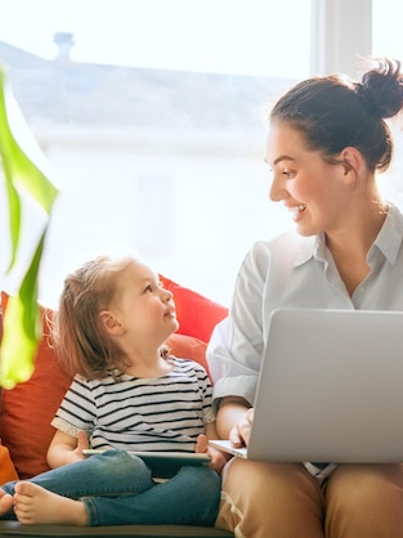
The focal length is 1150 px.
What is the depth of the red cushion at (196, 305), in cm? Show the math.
Edge pixels: (159, 278), (228, 313)
True size ≈ 17.3 cm
Size in the image = √((228 − 159)² + (313 − 278)²) = 77 px
Depth = focal length × true size ÷ size in the image = 1150 × 17.3 ÷ 77 = 258.4 cm
